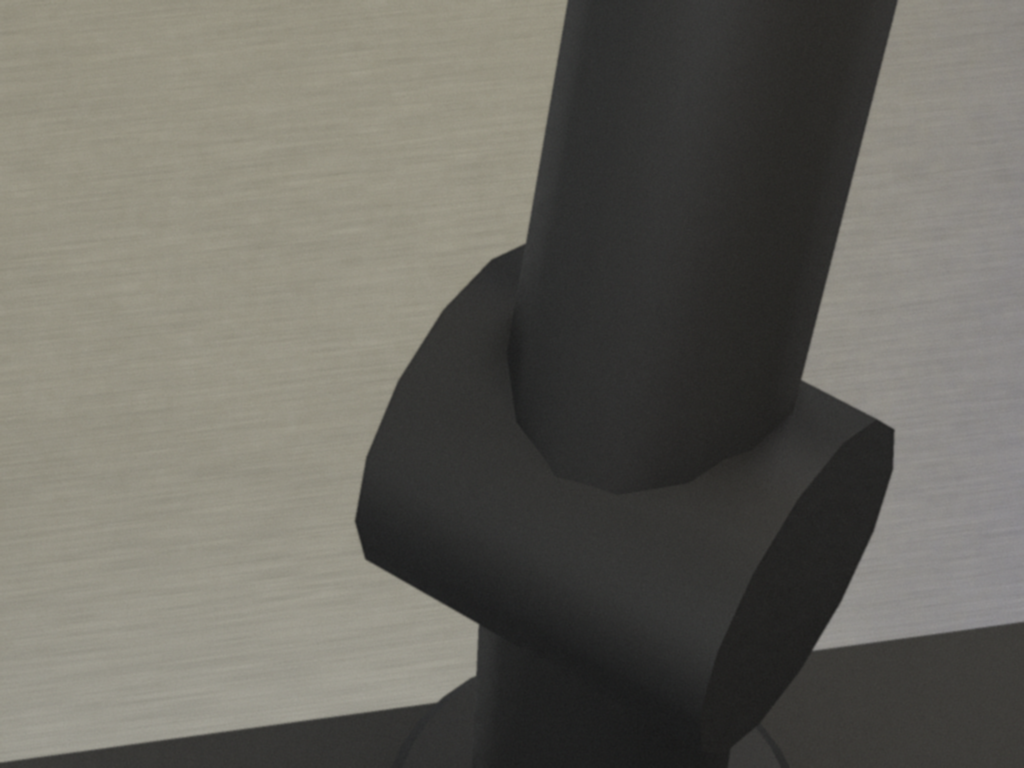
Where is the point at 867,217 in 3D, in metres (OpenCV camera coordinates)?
(0.237, -0.111, 2.117)

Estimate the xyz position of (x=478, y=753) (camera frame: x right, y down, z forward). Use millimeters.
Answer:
(-9, 102, 877)

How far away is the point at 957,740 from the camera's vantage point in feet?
3.213

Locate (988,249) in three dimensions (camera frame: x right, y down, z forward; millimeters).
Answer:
(315, -89, 2102)

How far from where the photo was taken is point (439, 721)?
935mm

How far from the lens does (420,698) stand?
1.851 m

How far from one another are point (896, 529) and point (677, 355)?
48.75 inches

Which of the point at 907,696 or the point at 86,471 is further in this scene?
the point at 86,471

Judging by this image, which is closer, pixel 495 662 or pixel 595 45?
pixel 595 45

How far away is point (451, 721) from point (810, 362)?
112.2cm

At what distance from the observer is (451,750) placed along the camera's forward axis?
0.928m

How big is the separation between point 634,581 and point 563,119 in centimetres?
11.5

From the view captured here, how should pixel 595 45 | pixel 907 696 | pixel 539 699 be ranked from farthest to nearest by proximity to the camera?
1. pixel 907 696
2. pixel 539 699
3. pixel 595 45

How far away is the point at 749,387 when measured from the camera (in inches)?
29.09

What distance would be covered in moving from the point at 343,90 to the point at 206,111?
0.313 feet

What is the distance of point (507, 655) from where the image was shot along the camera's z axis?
820mm

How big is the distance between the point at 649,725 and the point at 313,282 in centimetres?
126.1

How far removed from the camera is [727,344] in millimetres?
725

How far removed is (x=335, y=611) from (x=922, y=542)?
1.185 ft

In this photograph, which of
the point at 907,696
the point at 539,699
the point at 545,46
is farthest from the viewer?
the point at 545,46

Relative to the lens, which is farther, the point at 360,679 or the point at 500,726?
the point at 360,679

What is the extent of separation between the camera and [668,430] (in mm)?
741

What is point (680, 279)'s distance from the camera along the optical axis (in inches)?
28.02
